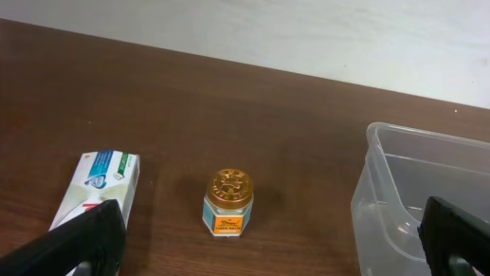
the small gold-lidded jar at [229, 194] longest dimension - 5.8 cm.
breadth of the small gold-lidded jar at [229, 194] - 4.0 cm.
